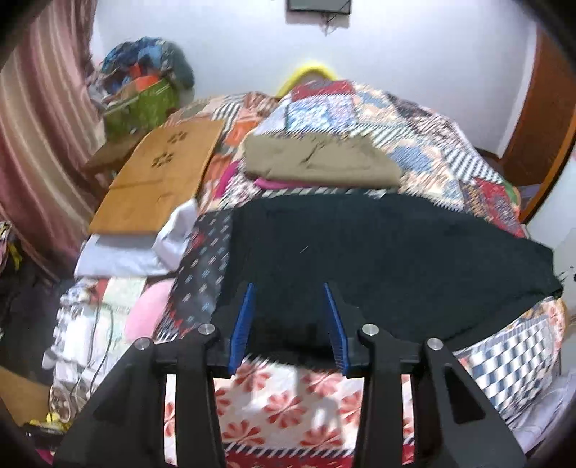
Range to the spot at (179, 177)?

roughly 510mm

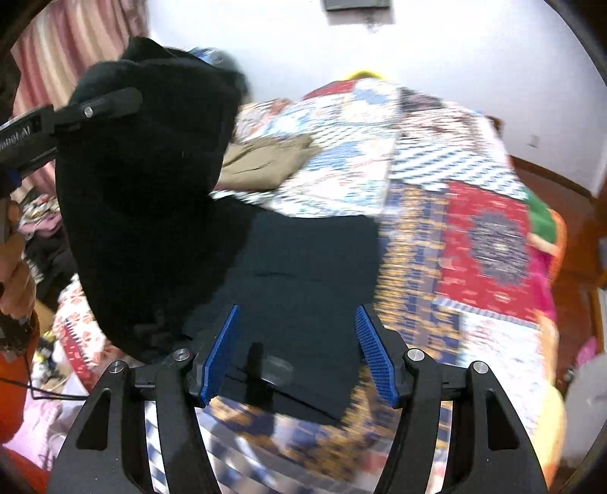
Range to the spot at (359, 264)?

roughly 210mm

